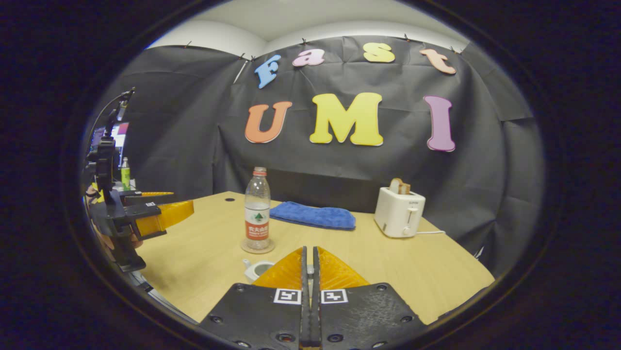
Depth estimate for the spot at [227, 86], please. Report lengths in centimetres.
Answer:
The camera is 102.5 centimetres from the spot at [227, 86].
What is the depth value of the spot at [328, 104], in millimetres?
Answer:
The depth is 734 millimetres.
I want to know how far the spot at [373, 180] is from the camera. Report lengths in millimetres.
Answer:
It's 644 millimetres away.
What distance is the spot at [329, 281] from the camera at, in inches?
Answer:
Its depth is about 3.2 inches.
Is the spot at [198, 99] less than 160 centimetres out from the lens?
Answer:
yes
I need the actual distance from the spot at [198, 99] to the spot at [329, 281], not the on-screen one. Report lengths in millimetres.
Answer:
Straight line: 1414 millimetres.
